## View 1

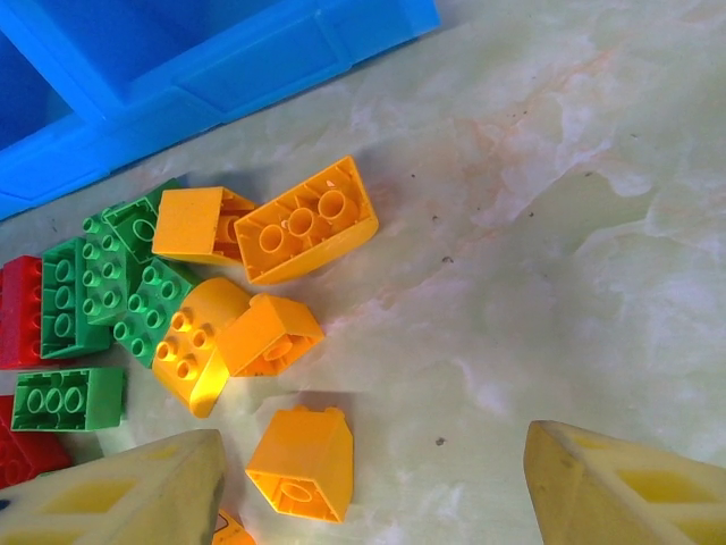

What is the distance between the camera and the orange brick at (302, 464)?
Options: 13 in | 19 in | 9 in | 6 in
6 in
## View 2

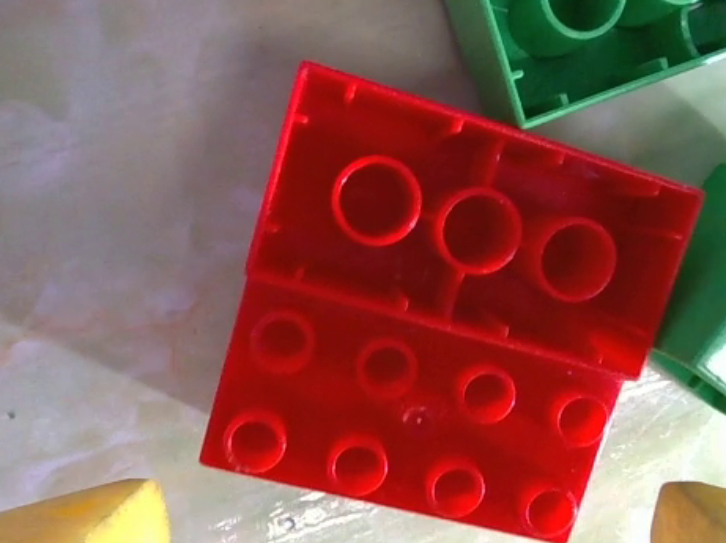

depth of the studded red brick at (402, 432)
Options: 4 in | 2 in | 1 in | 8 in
4 in
